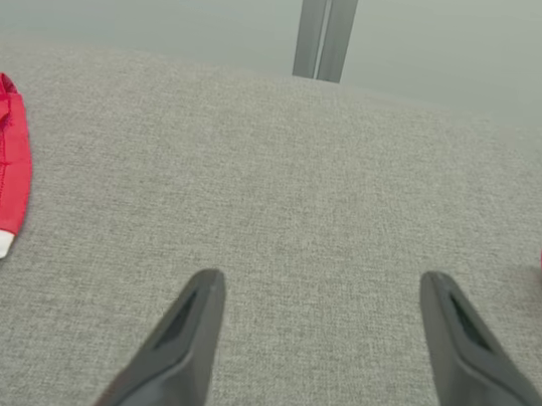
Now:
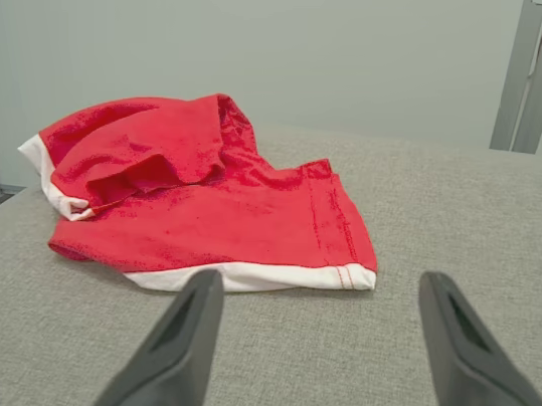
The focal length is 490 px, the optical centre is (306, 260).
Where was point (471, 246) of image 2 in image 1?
[170, 191]
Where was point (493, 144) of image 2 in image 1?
[297, 63]
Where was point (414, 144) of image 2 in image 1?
[159, 60]
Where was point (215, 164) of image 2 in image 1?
out of view
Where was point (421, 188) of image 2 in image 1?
[138, 115]
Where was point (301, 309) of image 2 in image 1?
out of view
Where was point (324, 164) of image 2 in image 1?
out of view
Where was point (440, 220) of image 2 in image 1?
[145, 157]
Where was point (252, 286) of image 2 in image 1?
out of view
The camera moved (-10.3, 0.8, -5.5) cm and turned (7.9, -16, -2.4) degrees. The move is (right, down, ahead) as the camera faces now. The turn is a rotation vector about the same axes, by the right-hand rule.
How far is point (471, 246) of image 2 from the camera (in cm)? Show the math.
Same point in image 1: (170, 191)
Lens distortion: small
With the camera's turn undone = (170, 191) rotated by (-7.9, 16, 2.4) degrees = (312, 258)
Parallax in x = 312 − 471 = -159 px
Pixels from centre = 312 − 306 = 6 px
Depth = (focal length × move right − pixels from centre × move ahead) ÷ parallax = (490 × (-10.3) − 6 × (-5.5)) ÷ (-159) = (-5047 − (-33)) ÷ (-159) = -5014 ÷ (-159) = 31.5 cm
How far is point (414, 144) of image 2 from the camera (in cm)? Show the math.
Same point in image 1: (159, 60)
Lens distortion: small
With the camera's turn undone = (159, 60) rotated by (-7.9, 16, 2.4) degrees = (310, 139)
Parallax in x = 310 − 414 = -104 px
Pixels from centre = 310 − 306 = 4 px
Depth = (focal length × move right − pixels from centre × move ahead) ÷ parallax = (490 × (-10.3) − 4 × (-5.5)) ÷ (-104) = (-5047 − (-22)) ÷ (-104) = -5025 ÷ (-104) = 48.3 cm
